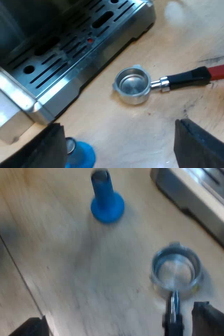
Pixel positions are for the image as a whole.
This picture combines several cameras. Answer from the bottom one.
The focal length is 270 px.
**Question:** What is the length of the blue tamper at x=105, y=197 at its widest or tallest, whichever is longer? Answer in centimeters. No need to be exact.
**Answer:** About 8 centimeters

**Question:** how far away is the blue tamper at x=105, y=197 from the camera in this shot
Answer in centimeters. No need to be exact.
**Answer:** About 36 centimeters

